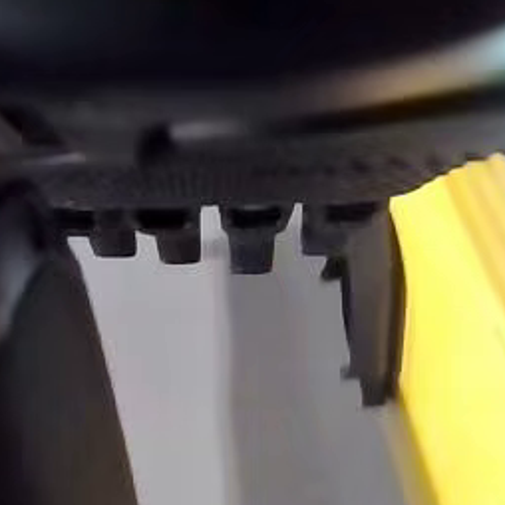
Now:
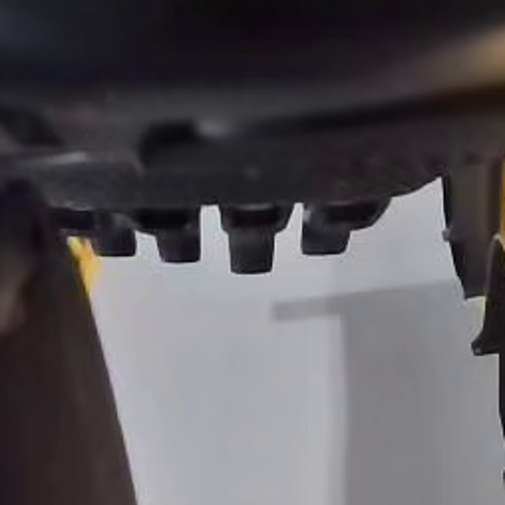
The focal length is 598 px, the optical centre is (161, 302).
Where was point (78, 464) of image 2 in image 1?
on the gripper
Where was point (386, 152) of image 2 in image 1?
on the gripper
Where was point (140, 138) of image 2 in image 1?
on the gripper
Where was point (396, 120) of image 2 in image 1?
on the gripper
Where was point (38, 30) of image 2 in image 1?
on the gripper
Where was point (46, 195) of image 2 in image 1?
on the gripper
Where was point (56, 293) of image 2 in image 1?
on the gripper
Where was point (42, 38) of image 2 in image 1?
on the gripper
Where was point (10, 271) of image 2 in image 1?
on the gripper
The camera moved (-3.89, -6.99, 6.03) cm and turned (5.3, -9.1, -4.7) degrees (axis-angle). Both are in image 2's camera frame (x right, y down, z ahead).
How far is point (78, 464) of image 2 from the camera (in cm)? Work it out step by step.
Same point in image 1: it moves with the camera, so can't triangulate
Depth by eye: about 6.8 cm
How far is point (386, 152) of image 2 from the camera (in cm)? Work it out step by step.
Same point in image 1: it moves with the camera, so can't triangulate
Depth by eye: about 6.5 cm
